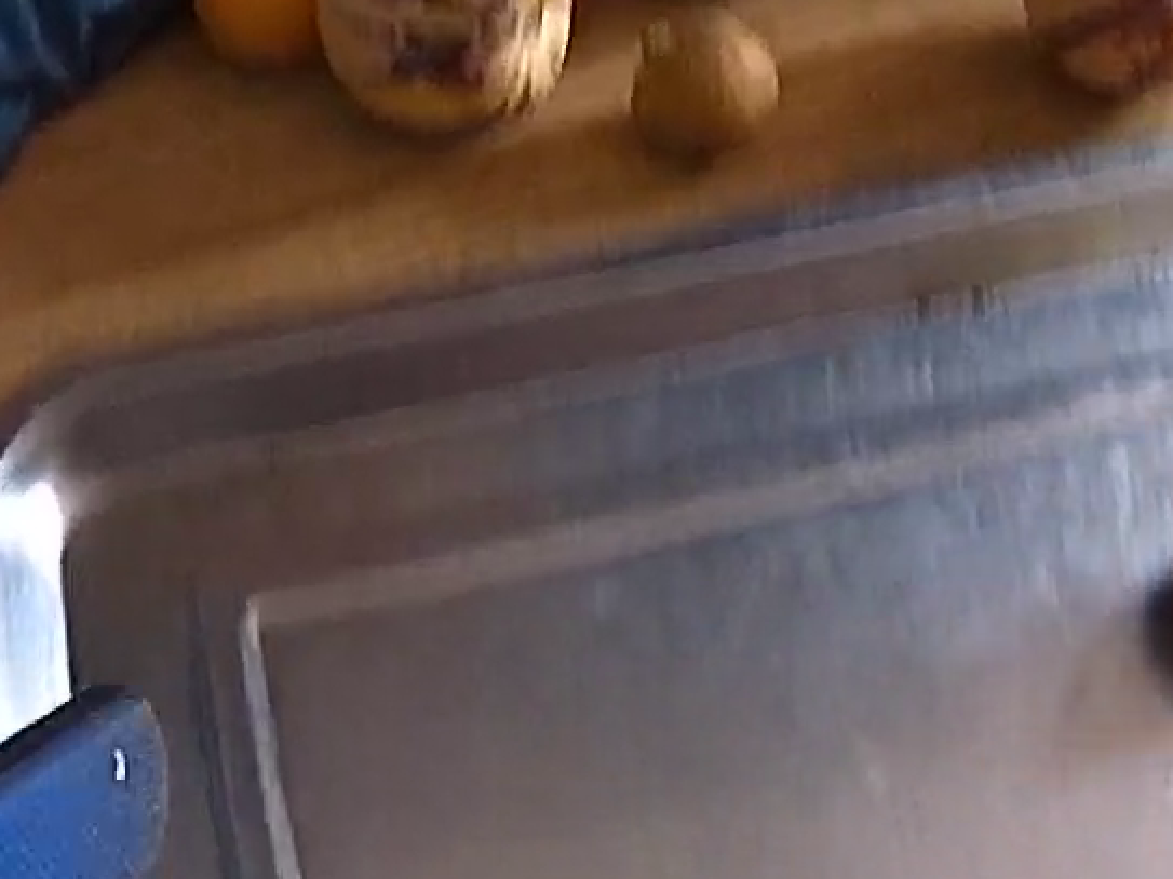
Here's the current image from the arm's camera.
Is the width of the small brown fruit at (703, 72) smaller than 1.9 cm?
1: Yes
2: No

2

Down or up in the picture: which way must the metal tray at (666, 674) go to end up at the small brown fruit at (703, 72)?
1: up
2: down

1

